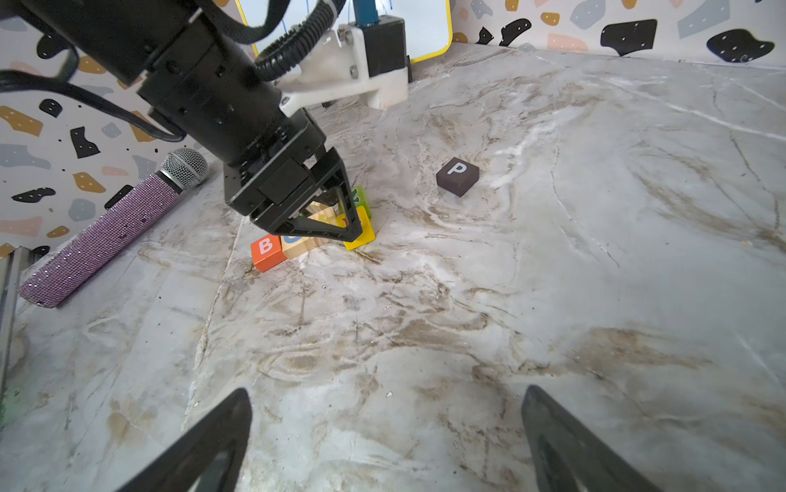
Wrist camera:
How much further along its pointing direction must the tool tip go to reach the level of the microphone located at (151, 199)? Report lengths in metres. 0.281 metres
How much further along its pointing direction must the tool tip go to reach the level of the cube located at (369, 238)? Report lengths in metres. 0.171 metres
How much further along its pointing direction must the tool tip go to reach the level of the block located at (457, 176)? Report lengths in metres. 0.198 metres
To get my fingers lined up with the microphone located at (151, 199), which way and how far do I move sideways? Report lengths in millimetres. left 311 millimetres
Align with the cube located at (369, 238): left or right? left
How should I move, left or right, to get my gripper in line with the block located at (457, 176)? right
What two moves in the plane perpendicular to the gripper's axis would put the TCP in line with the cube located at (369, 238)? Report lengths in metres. left 0.018 metres, down 0.023 metres
